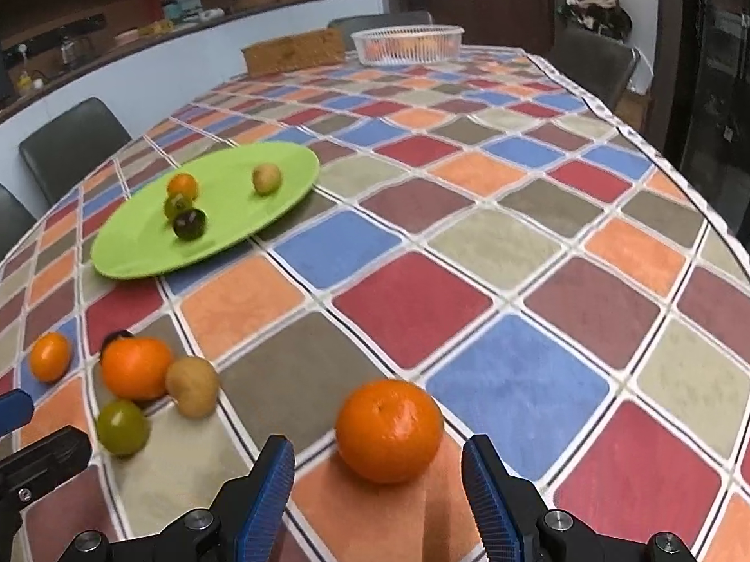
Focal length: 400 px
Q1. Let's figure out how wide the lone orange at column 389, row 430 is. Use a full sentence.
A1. A grasp on the lone orange at column 389, row 430 requires a jaw opening of about 3.8 cm.

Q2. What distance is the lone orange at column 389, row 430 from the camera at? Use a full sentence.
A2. Relative to the camera, the lone orange at column 389, row 430 sits at a depth of 13.0 cm.

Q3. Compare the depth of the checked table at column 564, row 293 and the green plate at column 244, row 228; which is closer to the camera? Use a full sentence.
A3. Checking the checked table at column 564, row 293 against the green plate at column 244, row 228, the one with less depth is the checked table.

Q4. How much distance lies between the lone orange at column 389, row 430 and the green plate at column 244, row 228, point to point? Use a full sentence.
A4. The segment joining the lone orange at column 389, row 430 and the green plate at column 244, row 228 has a length of 18.9 cm.

